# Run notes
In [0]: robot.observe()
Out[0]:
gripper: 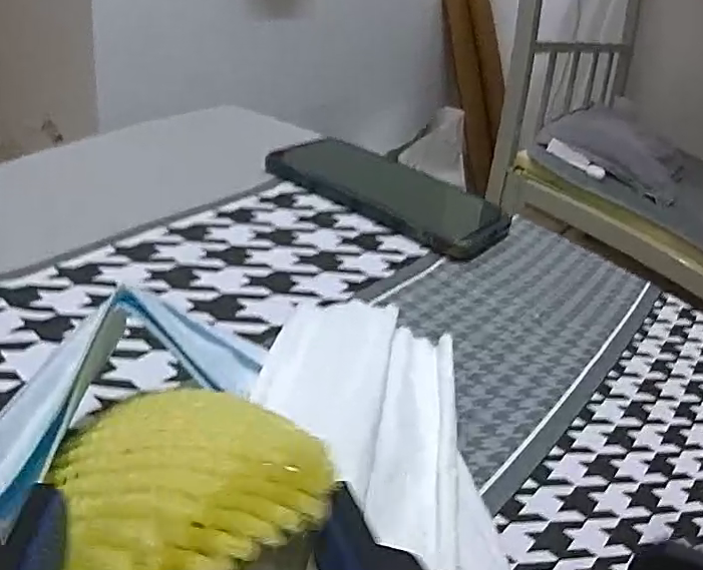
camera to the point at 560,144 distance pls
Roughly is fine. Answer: Approx. 57 inches.
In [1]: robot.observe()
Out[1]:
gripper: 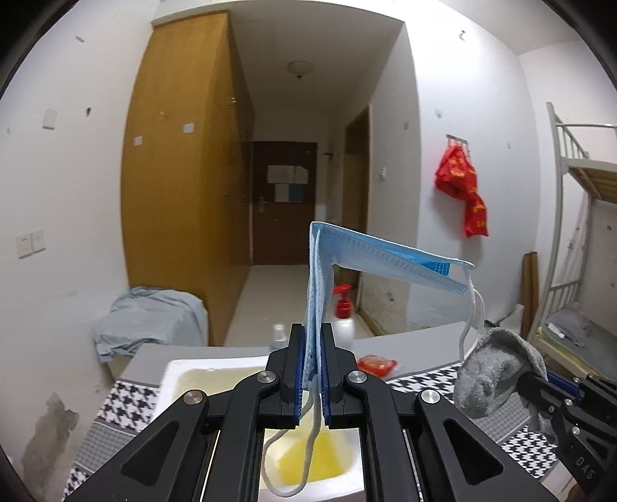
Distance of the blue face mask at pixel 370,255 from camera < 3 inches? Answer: No.
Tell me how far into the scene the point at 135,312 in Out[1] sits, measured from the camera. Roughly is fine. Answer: Approx. 42 inches.
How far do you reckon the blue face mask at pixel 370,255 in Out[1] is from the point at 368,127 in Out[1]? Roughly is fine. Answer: Approx. 89 inches.
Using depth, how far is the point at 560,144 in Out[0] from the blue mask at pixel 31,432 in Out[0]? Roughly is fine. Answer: Approx. 59 inches.
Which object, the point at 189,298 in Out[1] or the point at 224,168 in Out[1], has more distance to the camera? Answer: The point at 224,168 in Out[1].
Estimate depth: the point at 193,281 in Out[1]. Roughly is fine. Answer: Approx. 53 inches.
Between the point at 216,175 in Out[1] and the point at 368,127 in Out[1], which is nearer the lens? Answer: The point at 216,175 in Out[1].
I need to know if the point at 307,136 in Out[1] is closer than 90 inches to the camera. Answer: No.
